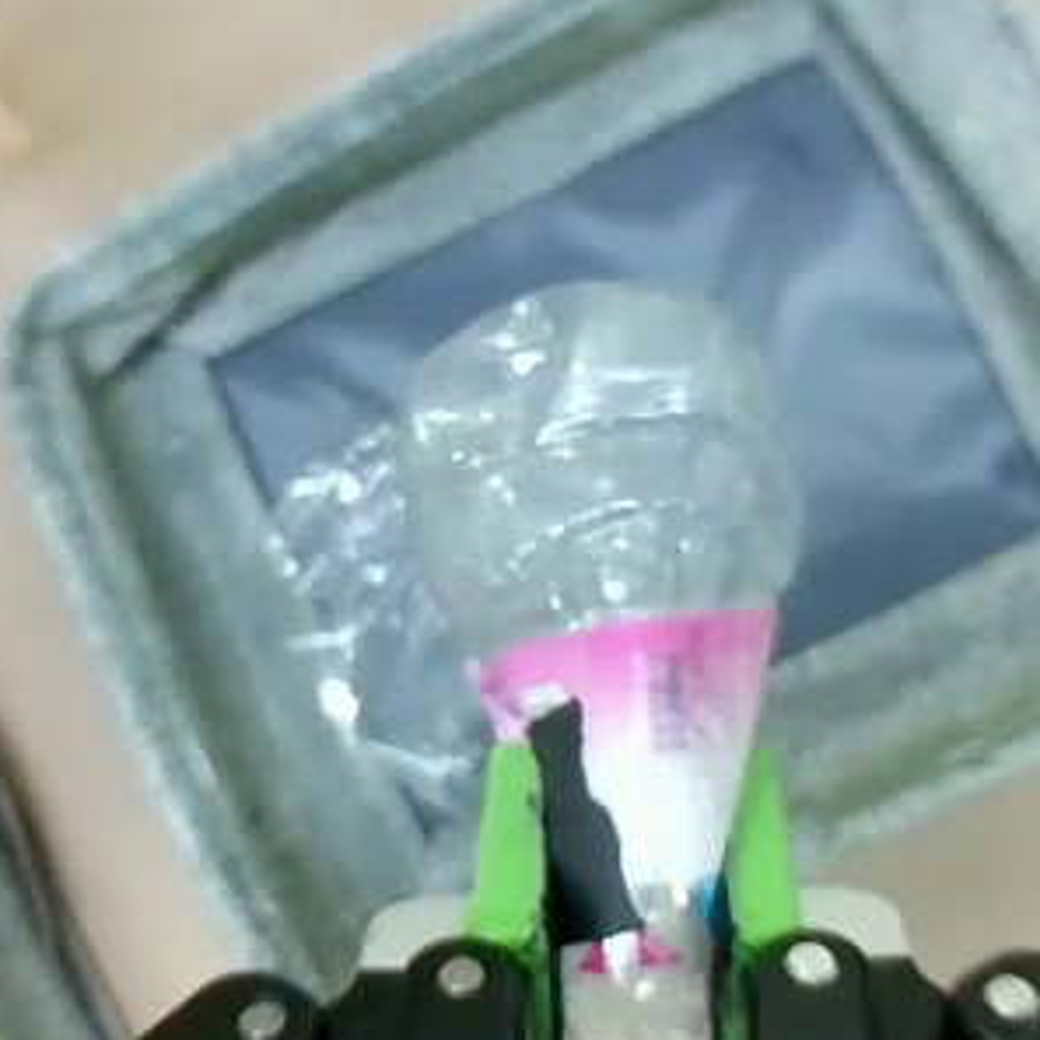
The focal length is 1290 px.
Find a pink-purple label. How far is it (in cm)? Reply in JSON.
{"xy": [663, 688], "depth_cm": 13.0}
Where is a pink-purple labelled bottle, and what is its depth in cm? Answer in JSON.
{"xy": [593, 449], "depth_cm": 13.9}
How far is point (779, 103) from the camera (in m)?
0.37
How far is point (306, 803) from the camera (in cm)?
36.9
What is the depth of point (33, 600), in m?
0.40
